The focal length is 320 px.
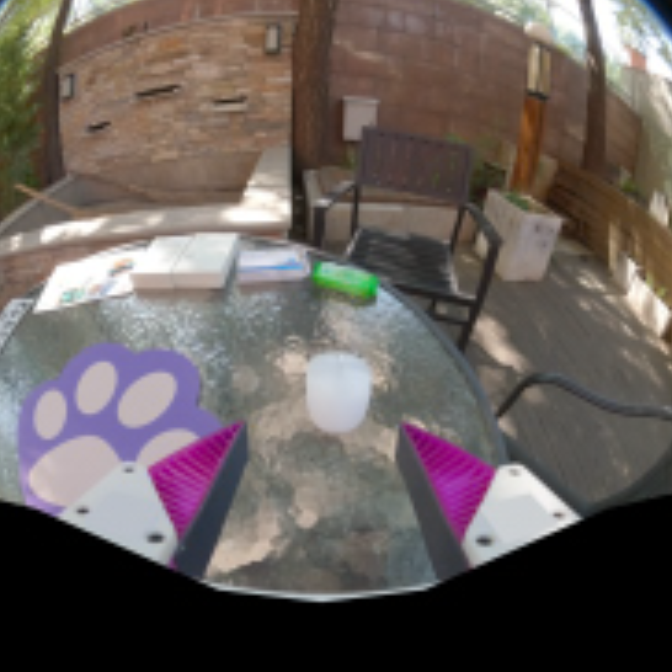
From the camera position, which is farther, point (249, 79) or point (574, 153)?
point (574, 153)

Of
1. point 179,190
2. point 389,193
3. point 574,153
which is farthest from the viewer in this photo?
point 574,153

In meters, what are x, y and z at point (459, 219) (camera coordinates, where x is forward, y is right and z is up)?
(1.231, 0.528, 0.480)

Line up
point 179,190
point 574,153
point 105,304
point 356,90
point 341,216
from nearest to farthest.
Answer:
point 105,304, point 341,216, point 356,90, point 179,190, point 574,153

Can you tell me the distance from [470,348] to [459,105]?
9.431 feet

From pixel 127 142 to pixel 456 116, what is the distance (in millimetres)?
3484

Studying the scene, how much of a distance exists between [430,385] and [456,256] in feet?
6.853

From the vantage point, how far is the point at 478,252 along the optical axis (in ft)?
7.389

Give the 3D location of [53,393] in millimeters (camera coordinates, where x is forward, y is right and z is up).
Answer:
(262, -329, -78)

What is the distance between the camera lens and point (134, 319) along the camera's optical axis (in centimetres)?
37.3

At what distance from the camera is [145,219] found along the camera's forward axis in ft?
4.067

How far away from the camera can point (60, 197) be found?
2089 mm

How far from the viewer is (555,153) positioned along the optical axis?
2988 millimetres

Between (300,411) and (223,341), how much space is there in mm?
131

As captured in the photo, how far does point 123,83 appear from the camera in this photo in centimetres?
180.6

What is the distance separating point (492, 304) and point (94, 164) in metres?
3.882

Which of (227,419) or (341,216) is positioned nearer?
(227,419)

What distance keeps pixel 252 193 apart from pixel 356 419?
4.968 feet

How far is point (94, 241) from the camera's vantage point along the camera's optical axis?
1.158 m

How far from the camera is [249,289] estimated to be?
1.442ft

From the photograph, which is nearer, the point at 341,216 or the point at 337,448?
the point at 337,448

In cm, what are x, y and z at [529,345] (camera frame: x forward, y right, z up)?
(150.0, 103.5, -6.9)

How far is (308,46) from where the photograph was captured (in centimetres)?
189.0
